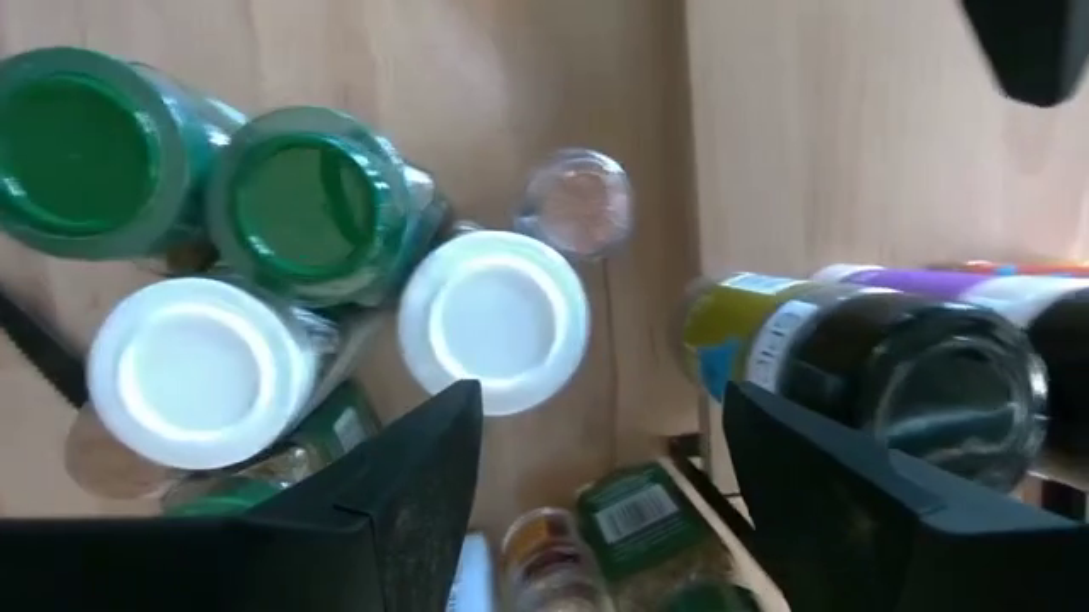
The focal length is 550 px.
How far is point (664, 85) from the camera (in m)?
0.234
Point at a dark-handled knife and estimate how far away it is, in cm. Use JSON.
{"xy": [31, 334], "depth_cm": 21.1}
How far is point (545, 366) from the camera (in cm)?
13.3
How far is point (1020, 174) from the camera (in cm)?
21.2
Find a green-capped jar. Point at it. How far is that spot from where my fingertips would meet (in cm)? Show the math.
Where the fingertips would meet: at (608, 400), depth ~ 10.9 cm
Green-capped jar: at (327, 213), depth ~ 12.3 cm
Forward = object depth - fingertip depth = 12.3 - 10.9 = 1.4 cm
Right of the fingertips ~ -6.2 cm
Down from the fingertips ~ -3.9 cm
Total distance = sqrt(forward**2 + right**2 + down**2) = sqrt(1.4**2 + (-6.2)**2 + (-3.9)**2) = 7.5 cm
